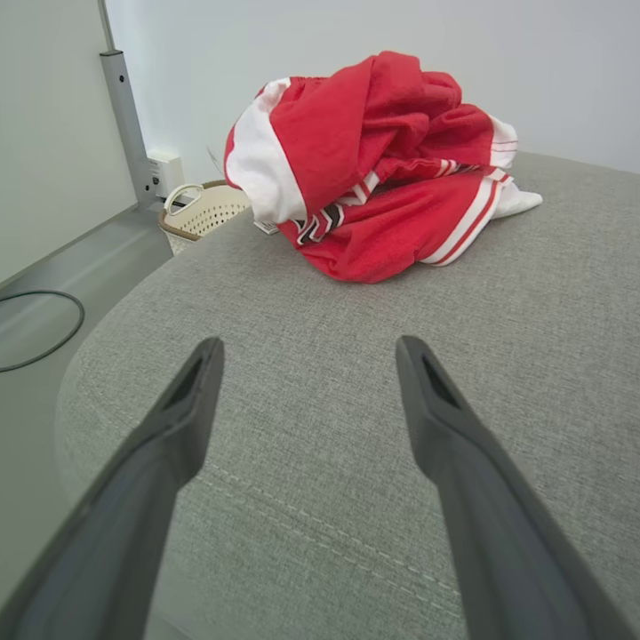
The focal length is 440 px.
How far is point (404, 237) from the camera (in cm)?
25.4
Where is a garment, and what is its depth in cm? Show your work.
Pixel: (376, 169)
Endpoints: (350, 66), (405, 269)
Size in the image = sqrt((405 - 350)^2 + (269 - 66)^2) = 210 px
Real size: about 11.7 cm
Depth = focal length * real size / size in the image = 440 * 11.7 / 210 = 24.5 cm
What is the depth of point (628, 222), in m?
0.307
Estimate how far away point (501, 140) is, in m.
0.285
